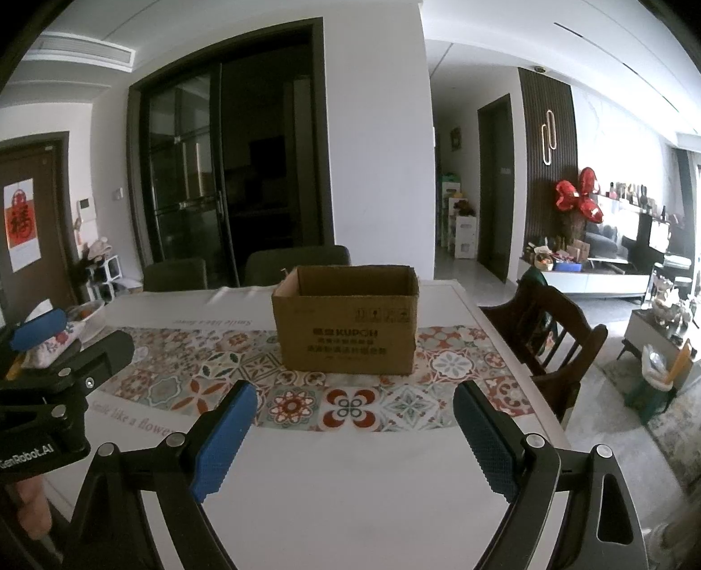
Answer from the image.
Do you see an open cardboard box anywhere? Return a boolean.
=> True
